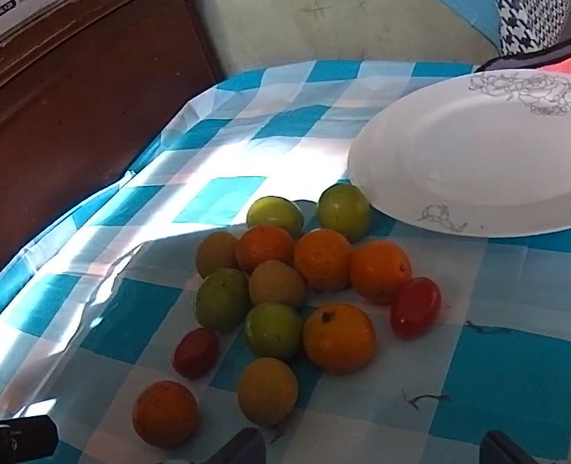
**Question:** Measure how far the empty plate near (x=488, y=155) and pixel (x=277, y=338) are from each other.
**Answer:** 7 in.

**Question:** How far is the fruit near (x=302, y=294) away from pixel (x=427, y=150)?
**Answer:** 6 in.

**Question:** I'd like the distance from the camera to the fruit near (x=302, y=294).
**Answer:** 10 in.

**Question:** What depth would a depth sensor at the camera report for pixel (x=427, y=150)?
**Answer:** 13 in.

**Question:** Ranking the empty plate near (x=488, y=155) and pixel (x=194, y=149) by distance from the camera, which comes out farther?
**Answer:** Pixel (x=194, y=149).

